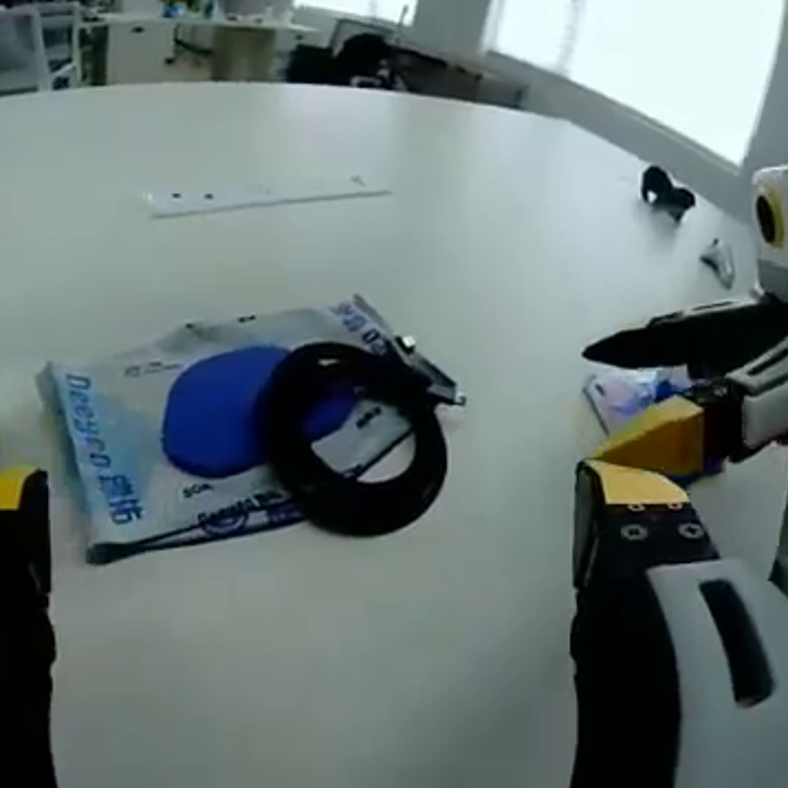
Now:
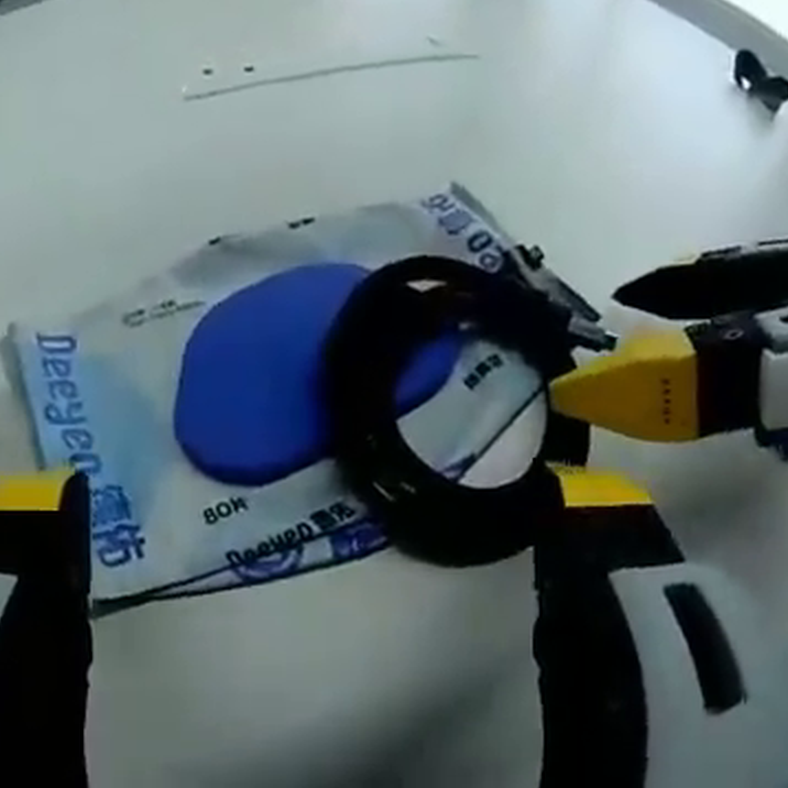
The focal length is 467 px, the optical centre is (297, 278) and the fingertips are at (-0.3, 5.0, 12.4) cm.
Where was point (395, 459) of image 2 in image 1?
[310, 466]
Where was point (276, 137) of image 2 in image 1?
[227, 255]
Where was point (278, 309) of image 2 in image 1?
[230, 372]
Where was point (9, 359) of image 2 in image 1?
[46, 387]
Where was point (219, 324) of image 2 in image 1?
[191, 379]
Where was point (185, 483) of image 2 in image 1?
[170, 474]
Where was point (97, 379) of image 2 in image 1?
[107, 407]
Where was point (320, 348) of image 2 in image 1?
[257, 398]
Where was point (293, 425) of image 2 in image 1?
[239, 443]
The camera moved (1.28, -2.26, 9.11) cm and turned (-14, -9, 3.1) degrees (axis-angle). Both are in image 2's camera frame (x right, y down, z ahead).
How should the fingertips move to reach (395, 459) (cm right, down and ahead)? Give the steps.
In image 1: (310, 466)
Lens distortion: small
With the camera's turn undone = (310, 466) rotated by (14, 9, -3.1) degrees = (388, 342)
Shift in y = 342 - 459 = -117 px
Pixels from centre = 342 - 278 = 64 px
Depth = (focal length * move down - pixels from centre * move ahead) / shift = (467 * (-2.26) - 64 * 9.11) / (-117) = (-1055.42 - 583.04) / (-117) = -1638.46 / (-117) = 14.0 cm
Right of the camera ~ 3.2 cm
Down from the camera ~ 5.8 cm
Offset = (right, down, depth) - fingertips = (3.2, 5.8, 14.0) - (-0.3, 5.0, 12.4) = (3.5, 0.8, 1.6) cm
Between the fingers? no
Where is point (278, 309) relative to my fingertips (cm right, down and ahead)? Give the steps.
In image 1: (230, 372)
Lens distortion: small
With the camera's turn undone = (230, 372) rotated by (14, 9, -3.1) degrees = (307, 258)
Shift in y = 258 - 309 = -51 px
Pixels from centre = 258 - 278 = -20 px
Depth = (focal length * move down - pixels from centre * move ahead) / shift = (467 * (-2.26) - (-20) * 9.11) / (-51) = (-1055.42 - (-182.2)) / (-51) = -873.22 / (-51) = 17.1 cm
Right of the camera = (x - centre x) * depth / focal length = (278 - 297) * 17.1 / 467 = -0.7 cm
Down from the camera = (y - centre y) * depth / focal length = (309 - 278) * 17.1 / 467 = 1.1 cm
Offset = (right, down, depth) - fingertips = (-0.7, 1.1, 17.1) - (-0.3, 5.0, 12.4) = (-0.4, -3.9, 4.7) cm
Between the fingers? no
